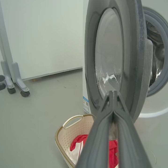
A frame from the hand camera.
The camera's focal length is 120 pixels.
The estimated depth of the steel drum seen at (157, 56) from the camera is 33.1 centimeters.
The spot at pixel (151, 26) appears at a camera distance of 31.9 centimeters.
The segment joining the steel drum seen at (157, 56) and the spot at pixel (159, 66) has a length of 3.3 centimeters.
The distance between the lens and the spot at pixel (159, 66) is 33.4 centimeters.
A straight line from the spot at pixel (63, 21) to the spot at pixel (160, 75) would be 106.5 centimeters long.
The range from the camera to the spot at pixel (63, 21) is 114.6 centimeters.
